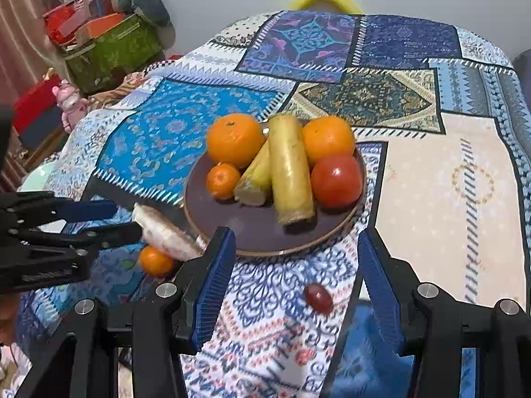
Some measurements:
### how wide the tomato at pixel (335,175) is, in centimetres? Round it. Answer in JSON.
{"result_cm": 5}

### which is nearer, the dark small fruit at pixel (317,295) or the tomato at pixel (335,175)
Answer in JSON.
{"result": "dark small fruit"}

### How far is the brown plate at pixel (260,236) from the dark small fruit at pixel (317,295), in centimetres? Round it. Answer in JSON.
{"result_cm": 8}

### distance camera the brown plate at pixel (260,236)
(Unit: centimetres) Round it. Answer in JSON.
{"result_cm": 27}

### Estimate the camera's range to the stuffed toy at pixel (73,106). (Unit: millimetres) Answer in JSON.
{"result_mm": 785}

